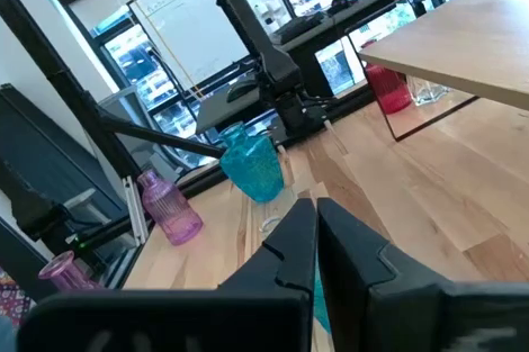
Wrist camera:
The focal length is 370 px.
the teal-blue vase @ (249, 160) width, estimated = 9 centimeters.
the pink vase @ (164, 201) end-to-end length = 14 centimeters.
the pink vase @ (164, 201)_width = 6 centimeters.
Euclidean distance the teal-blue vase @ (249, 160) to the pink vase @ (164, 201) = 17 centimeters.
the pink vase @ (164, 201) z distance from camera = 60 centimeters.
